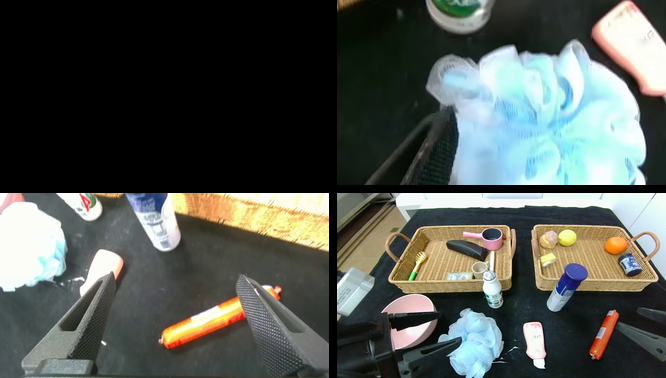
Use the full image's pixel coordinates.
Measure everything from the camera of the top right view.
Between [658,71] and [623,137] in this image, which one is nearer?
[623,137]

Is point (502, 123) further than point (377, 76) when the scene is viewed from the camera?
No

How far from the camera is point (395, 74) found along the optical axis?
265 mm

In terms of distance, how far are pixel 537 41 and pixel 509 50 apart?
4.46 inches

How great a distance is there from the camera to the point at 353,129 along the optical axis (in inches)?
9.62

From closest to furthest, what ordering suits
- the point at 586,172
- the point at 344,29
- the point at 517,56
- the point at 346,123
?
the point at 586,172 < the point at 517,56 < the point at 346,123 < the point at 344,29

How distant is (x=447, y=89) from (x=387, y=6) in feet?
0.40

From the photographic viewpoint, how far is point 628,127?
0.18 meters

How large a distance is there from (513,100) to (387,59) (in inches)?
4.96

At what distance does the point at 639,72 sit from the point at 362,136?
0.774ft

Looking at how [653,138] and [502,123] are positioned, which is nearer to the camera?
[502,123]

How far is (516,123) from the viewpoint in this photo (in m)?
0.18

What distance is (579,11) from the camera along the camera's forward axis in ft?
1.08

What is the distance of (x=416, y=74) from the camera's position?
269mm

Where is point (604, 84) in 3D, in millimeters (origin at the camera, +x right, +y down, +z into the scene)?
(63, -5, 195)

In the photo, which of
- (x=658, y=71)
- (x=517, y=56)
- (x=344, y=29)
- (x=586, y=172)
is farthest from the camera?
(x=658, y=71)

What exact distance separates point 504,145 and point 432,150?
3.38 inches

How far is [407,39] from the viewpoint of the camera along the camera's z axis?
0.28 m

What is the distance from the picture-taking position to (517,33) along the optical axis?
304 mm

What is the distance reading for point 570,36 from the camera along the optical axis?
316mm

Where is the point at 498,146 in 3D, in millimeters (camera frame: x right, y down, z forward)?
(-1, 30, 182)

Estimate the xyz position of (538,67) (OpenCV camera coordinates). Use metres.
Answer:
(0.022, -0.014, 0.188)

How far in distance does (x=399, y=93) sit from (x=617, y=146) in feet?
0.54
